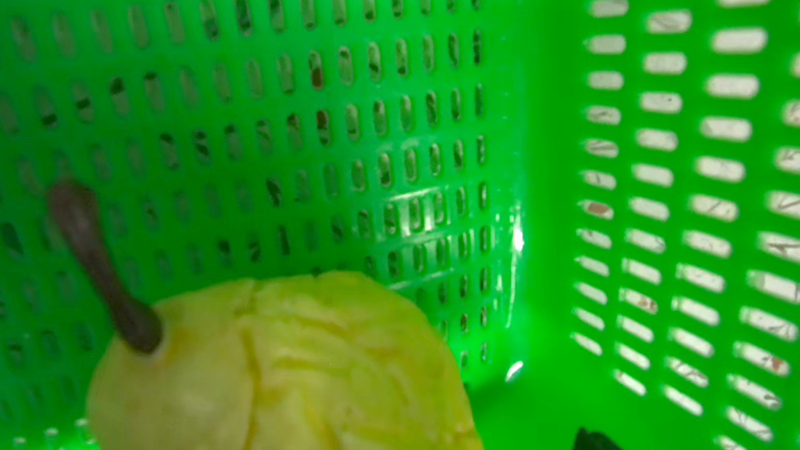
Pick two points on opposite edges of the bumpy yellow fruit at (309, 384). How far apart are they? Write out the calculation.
Real size ~ 5.6 cm
Edges: (90, 426), (453, 358)
Apparent size = sqrt((453 - 90)**2 + (426 - 358)**2) = 369 px
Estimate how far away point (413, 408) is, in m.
0.07
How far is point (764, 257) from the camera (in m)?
0.08
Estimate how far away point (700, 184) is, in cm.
9.1
